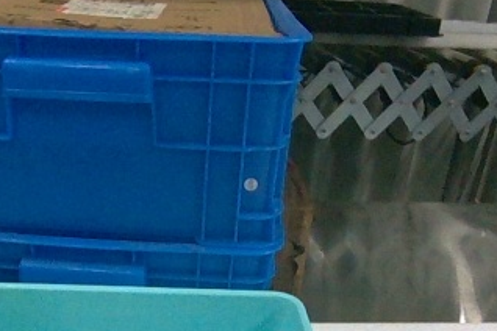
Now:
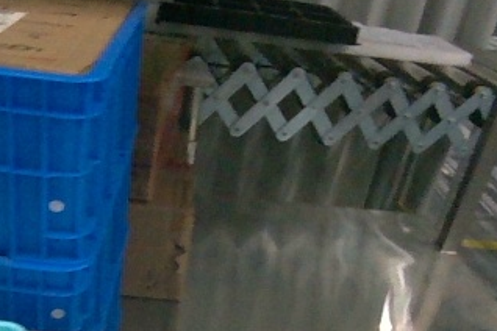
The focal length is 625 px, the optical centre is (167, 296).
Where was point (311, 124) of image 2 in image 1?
[400, 119]
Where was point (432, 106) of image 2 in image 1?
out of view
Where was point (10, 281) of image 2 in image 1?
[196, 270]
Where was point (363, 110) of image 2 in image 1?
[453, 100]
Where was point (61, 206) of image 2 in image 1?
[255, 184]
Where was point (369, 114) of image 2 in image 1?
[460, 105]
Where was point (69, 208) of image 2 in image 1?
[263, 186]
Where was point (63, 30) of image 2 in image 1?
[210, 16]
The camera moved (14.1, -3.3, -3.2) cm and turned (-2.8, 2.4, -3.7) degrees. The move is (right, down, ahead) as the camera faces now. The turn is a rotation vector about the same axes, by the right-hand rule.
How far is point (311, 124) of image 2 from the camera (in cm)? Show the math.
Same point in image 1: (400, 119)
Lens distortion: small
With the camera's turn undone = (400, 119) rotated by (2.8, -2.4, 3.7) degrees = (386, 103)
Disparity in x = 386 − 311 = 75 px
Pixels from centre = 386 − 167 = 219 px
Depth = (focal length × move right − pixels from centre × move ahead) / disparity = (625 × 14.1 − 219 × (-3.2)) / 75 = (8812.5 − (-700.8)) / 75 = 9513.3 / 75 = 126.8 cm
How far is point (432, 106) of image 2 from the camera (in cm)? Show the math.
Same point in image 1: out of view, so can't triangulate
Depth by eye ≈ 127.8 cm
